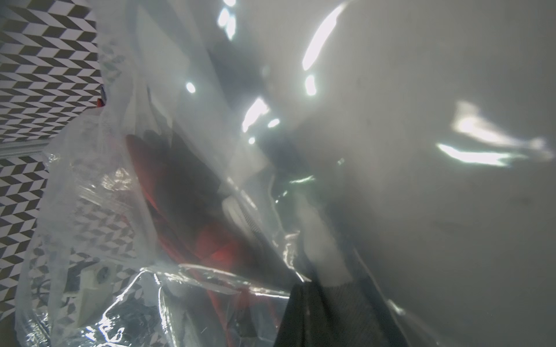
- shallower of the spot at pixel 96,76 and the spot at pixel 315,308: the spot at pixel 315,308
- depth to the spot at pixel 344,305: 7.9 cm
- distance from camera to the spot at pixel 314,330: 6.2 cm
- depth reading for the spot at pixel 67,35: 34.5 cm
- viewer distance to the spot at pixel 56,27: 32.9 cm
